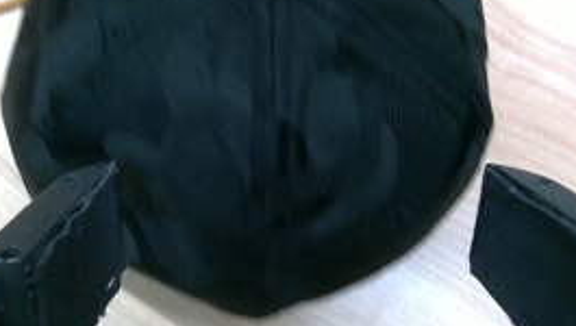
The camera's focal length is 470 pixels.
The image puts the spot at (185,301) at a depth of 22 cm.
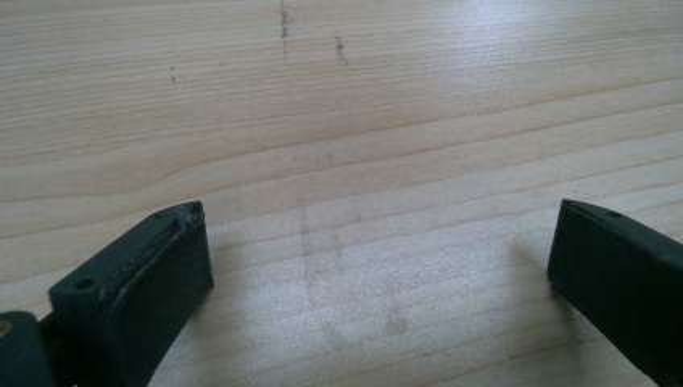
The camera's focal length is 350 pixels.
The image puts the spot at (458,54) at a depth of 15 cm.
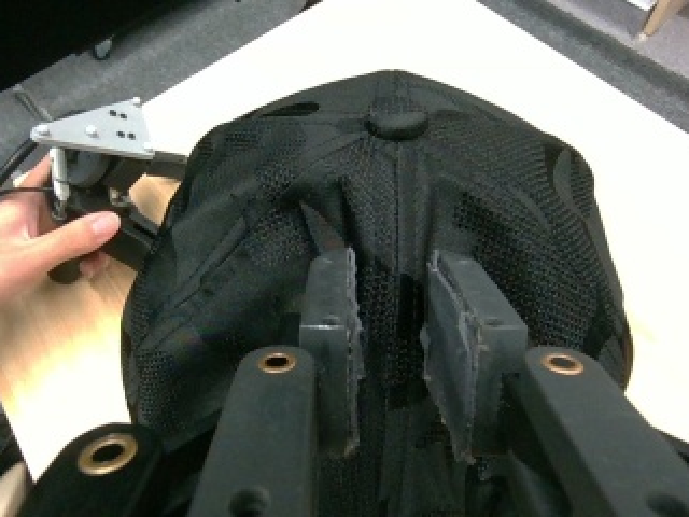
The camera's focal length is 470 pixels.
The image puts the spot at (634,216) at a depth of 39 cm.
